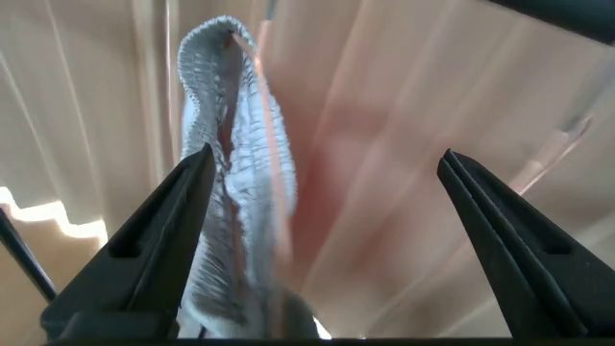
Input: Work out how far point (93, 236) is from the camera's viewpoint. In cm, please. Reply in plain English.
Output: About 103.6 cm.
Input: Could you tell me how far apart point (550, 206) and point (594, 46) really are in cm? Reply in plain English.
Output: Roughly 29.6 cm in a straight line.
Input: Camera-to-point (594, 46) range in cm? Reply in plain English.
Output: That's 39.2 cm.
